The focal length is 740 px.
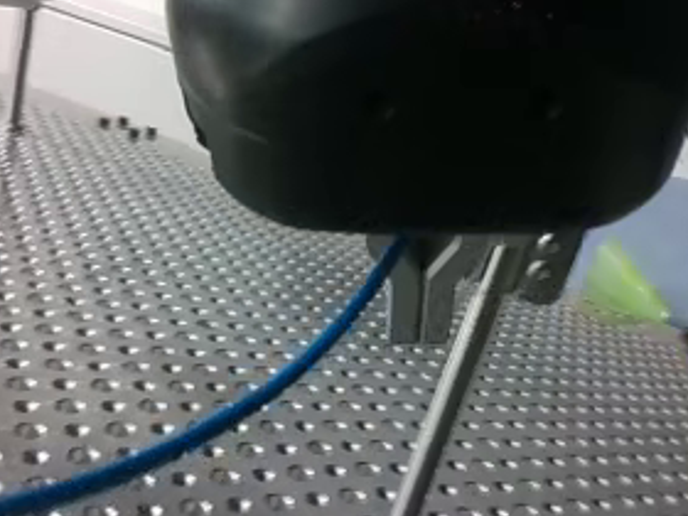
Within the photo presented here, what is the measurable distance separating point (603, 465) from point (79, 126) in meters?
0.503

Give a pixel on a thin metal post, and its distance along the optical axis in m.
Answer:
(438, 438), 0.196 m

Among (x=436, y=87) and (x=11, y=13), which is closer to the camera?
(x=436, y=87)

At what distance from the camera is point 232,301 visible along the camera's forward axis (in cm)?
39.0

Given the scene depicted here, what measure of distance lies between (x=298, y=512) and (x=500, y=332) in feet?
0.852

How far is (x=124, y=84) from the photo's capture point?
1207mm

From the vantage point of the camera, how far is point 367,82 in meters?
0.081

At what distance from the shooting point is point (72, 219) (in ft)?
1.416

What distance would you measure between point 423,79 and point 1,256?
12.83 inches

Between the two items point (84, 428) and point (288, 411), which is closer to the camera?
point (84, 428)

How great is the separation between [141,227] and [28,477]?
25.6 cm

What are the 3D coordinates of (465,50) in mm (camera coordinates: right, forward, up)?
(13, 80, 22)

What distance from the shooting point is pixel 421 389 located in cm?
35.7

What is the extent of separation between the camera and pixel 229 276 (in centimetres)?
42.2

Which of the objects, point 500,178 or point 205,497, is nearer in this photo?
point 500,178

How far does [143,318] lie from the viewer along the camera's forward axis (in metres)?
0.343

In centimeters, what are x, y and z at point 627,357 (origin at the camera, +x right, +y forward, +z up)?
(19.3, 50.2, -6.8)

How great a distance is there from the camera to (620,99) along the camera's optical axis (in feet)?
0.276
